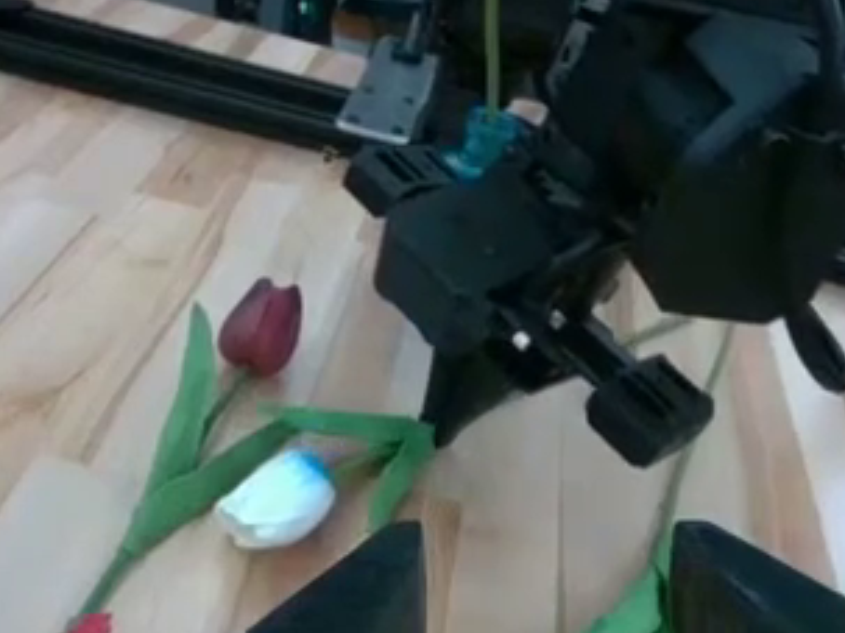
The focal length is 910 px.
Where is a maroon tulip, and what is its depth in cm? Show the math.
Position in the image: (263, 330)
Endpoints: (243, 367), (283, 287)
Apparent size = √((283 − 243)² + (367 − 287)²) = 89 px
Physical size ≈ 4.1 cm
Depth = focal length × physical size / apparent size = 910 × 4.1 / 89 = 41.9 cm
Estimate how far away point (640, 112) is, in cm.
26.5
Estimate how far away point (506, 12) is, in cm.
52.3
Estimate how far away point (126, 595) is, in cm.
32.8
